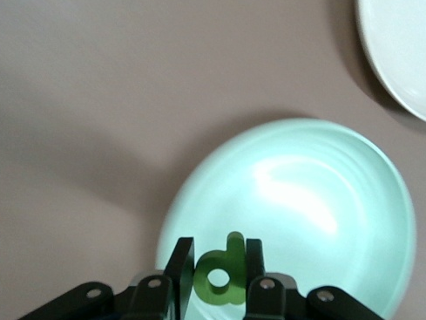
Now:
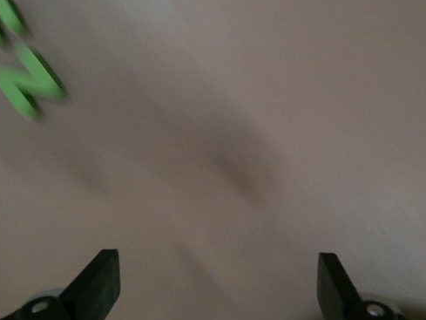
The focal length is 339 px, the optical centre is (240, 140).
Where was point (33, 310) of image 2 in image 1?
on the gripper
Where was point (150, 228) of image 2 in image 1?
[60, 134]
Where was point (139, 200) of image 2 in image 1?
[41, 107]
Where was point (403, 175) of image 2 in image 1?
[280, 33]
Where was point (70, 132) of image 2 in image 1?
out of view
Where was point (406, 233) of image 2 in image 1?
[295, 83]
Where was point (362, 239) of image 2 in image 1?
[261, 97]
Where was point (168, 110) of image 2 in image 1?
[46, 11]
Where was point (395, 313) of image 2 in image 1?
on the gripper
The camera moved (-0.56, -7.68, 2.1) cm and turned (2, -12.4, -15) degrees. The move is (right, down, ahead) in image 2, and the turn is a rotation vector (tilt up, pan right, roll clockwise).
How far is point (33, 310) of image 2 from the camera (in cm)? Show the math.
Match in image 1: it moves with the camera, so can't triangulate
Depth by eye: about 10.2 cm
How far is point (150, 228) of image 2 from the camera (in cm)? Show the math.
Match in image 1: (60, 134)
Lens distortion: small
With the camera's turn undone = (60, 134) rotated by (-2, 12.4, 15) degrees = (150, 112)
Parallax in y = 112 - 228 = -116 px
Pixels from centre = 112 - 140 = -28 px
Depth = (focal length * move down - pixels from centre * move ahead) / parallax = (339 * (-7.68) - (-28) * 2.1) / (-116) = (-2603.52 - (-58.8)) / (-116) = -2544.72 / (-116) = 21.9 cm
